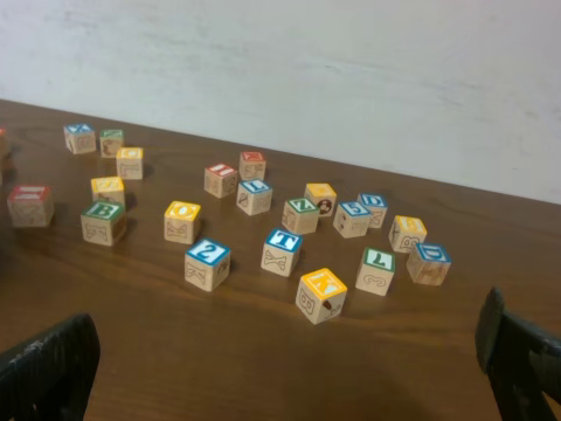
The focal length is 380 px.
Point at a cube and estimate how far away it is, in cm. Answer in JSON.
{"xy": [281, 252], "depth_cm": 35.0}
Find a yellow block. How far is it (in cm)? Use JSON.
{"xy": [323, 281], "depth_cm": 31.5}
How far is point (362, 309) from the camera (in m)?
0.340
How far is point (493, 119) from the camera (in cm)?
54.7
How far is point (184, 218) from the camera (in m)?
0.369
